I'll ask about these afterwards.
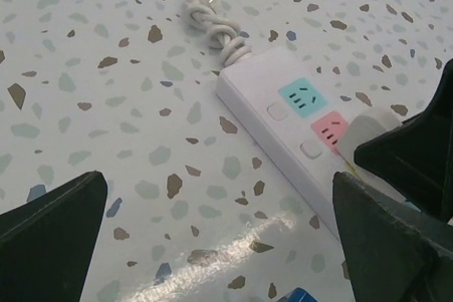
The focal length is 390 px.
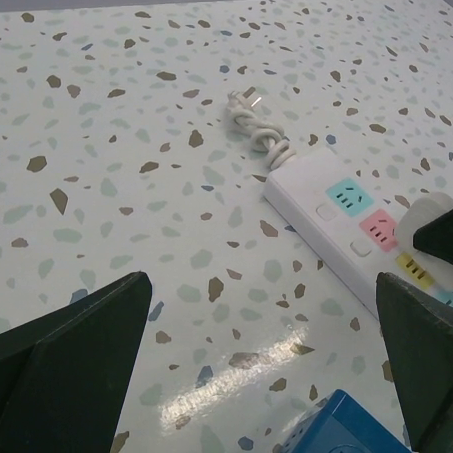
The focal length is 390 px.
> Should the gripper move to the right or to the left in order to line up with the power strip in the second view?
right
